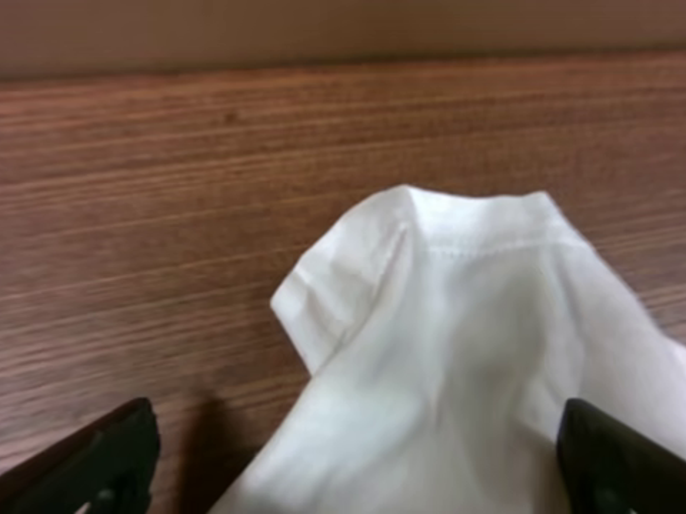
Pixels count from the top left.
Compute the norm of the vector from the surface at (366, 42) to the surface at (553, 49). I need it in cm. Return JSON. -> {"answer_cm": 8.1}
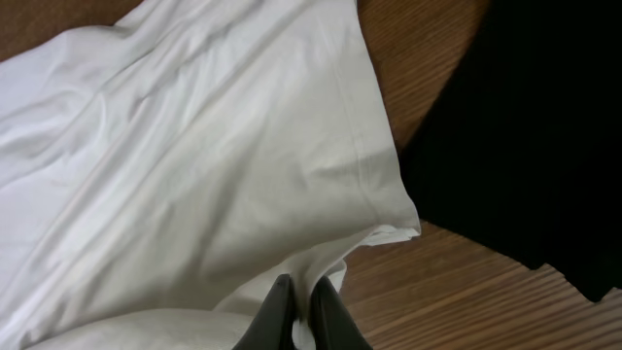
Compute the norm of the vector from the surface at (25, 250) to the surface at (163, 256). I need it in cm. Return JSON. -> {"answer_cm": 13.9}
